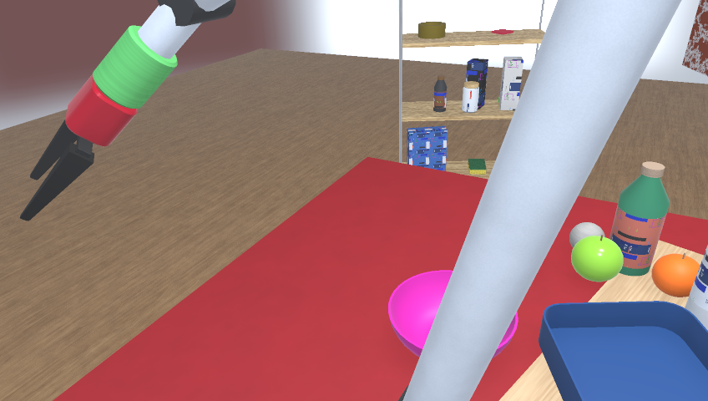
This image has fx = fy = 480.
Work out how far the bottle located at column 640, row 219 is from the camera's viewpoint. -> 746 millimeters
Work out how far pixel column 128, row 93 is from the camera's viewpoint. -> 511 millimeters
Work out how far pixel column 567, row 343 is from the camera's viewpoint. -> 668 millimeters
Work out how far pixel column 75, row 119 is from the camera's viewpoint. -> 514 millimeters
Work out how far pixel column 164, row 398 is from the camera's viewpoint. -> 622 millimeters
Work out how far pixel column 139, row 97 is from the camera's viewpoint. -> 521 millimeters
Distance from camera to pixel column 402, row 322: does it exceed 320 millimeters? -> Yep
